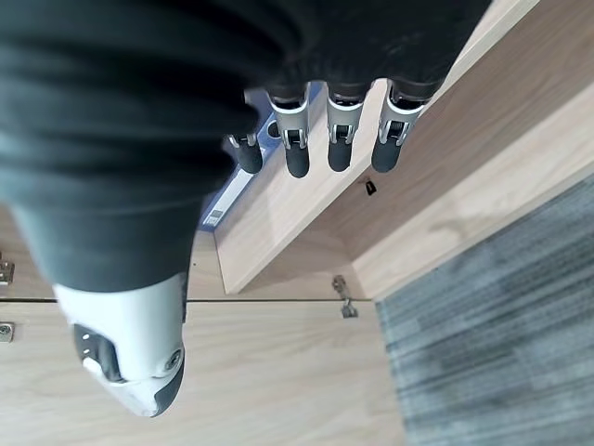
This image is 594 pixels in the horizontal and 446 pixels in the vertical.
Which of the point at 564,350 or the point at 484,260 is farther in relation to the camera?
the point at 484,260

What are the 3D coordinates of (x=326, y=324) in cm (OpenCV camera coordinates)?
(9.0, 18.0, 59.8)

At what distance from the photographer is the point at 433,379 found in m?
0.641

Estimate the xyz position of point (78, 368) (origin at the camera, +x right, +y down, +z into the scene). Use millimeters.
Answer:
(-219, 143, 317)

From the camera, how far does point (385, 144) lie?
153 millimetres

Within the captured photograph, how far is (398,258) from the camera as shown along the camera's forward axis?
67.5 centimetres

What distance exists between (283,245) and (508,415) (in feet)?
1.767

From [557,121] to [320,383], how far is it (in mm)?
611

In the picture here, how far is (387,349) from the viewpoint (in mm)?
718

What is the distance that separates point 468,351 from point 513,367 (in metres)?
0.076

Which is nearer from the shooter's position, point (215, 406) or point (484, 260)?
point (215, 406)

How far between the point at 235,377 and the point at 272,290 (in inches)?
6.21

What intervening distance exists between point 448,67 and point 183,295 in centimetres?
9.1

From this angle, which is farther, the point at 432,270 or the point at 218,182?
the point at 432,270

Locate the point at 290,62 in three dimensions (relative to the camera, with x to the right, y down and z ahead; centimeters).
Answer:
(0.2, -3.8, 6.4)

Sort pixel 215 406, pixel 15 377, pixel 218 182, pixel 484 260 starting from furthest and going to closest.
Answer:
pixel 484 260 > pixel 215 406 > pixel 15 377 > pixel 218 182

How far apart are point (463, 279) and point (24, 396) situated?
0.723 metres

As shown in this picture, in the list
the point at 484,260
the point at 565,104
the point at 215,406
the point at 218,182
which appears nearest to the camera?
the point at 218,182

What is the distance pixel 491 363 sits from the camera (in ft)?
1.869

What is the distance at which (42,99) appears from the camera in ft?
0.122

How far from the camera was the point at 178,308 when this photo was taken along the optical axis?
6.6cm

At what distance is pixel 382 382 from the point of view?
0.665 metres

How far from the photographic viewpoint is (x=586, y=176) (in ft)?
1.602
